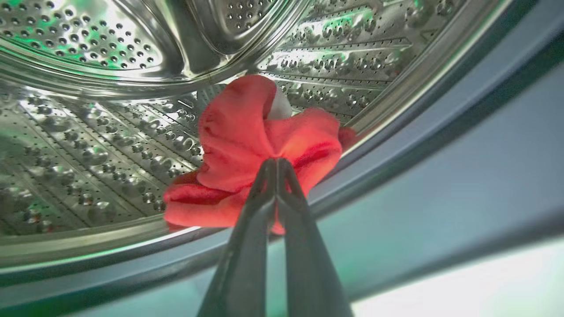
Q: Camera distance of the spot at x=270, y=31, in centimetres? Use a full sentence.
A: From the lens, the spot at x=270, y=31 is about 35.9 cm away.
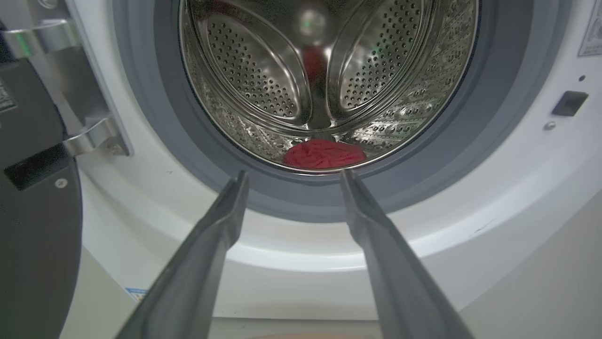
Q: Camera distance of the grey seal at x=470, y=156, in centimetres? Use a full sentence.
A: From the lens, the grey seal at x=470, y=156 is about 22.4 cm away.
